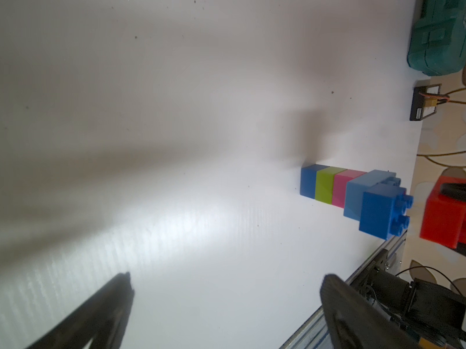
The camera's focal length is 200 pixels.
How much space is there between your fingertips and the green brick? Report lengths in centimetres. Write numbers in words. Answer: Sixteen centimetres
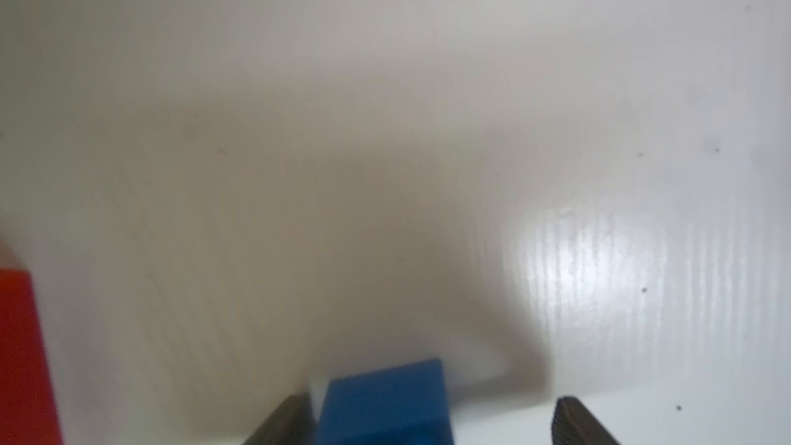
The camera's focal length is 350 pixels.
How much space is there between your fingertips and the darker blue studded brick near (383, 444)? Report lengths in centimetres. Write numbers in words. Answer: Two centimetres
